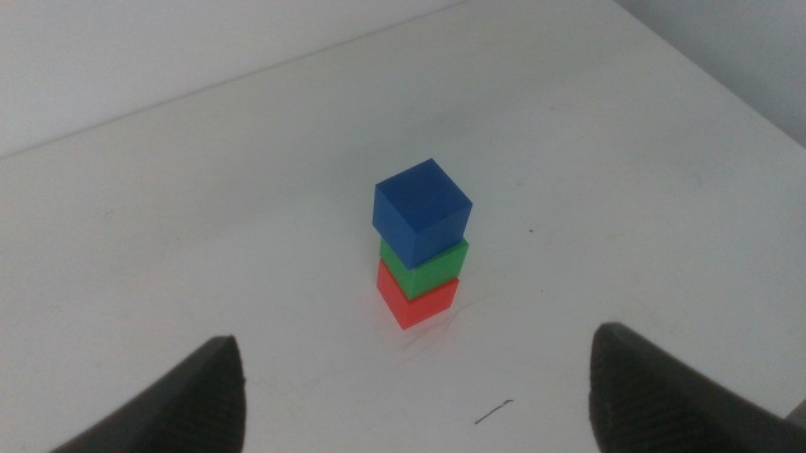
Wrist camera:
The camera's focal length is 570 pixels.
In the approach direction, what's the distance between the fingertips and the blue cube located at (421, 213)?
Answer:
Approx. 27.7 centimeters.
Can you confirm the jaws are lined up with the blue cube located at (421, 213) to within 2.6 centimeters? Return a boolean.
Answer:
False
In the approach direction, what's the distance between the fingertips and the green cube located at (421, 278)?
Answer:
Approx. 29.7 centimeters.
